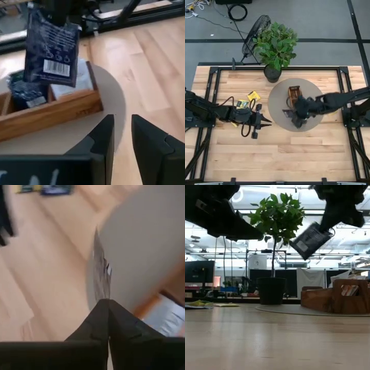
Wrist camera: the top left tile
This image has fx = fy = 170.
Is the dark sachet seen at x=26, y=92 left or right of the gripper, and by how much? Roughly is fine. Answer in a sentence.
The TCP must translate sideways to align with the dark sachet seen at x=26, y=92, by 15 cm to the left.
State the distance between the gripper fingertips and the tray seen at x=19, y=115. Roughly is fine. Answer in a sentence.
Right now, the tray seen at x=19, y=115 is 21 cm from the gripper tips.
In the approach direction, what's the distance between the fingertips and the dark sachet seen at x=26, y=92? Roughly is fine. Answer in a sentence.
Depth-wise, along the approach, the dark sachet seen at x=26, y=92 lies in front of the fingers by 18 cm.
